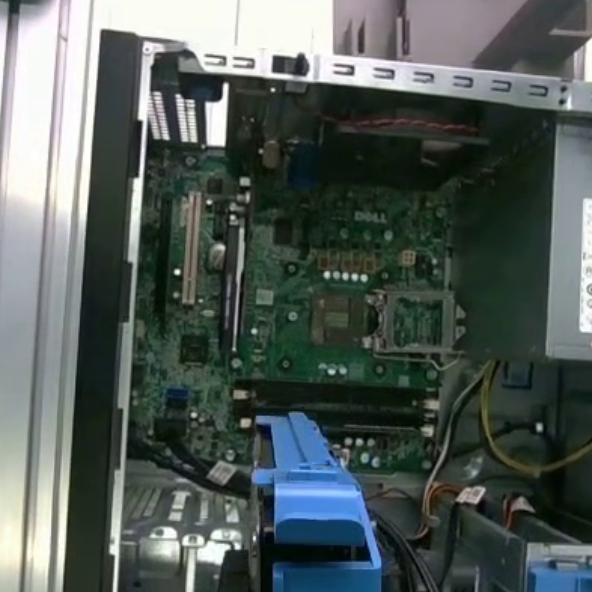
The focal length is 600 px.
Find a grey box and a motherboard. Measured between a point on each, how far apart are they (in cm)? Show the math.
Grey box: at (517, 234), depth ≈ 38.1 cm
Motherboard: at (289, 296), depth ≈ 47.0 cm
Offset across the image ≈ 14.6 cm
Depth offset = 47.0 − 38.1 = 8.9 cm
Total distance = √(offset across the image² + depth offset²) = √(14.6² + 8.9²) = 17.1 cm
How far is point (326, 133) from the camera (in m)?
0.347
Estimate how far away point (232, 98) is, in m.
0.367
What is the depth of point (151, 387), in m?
0.459
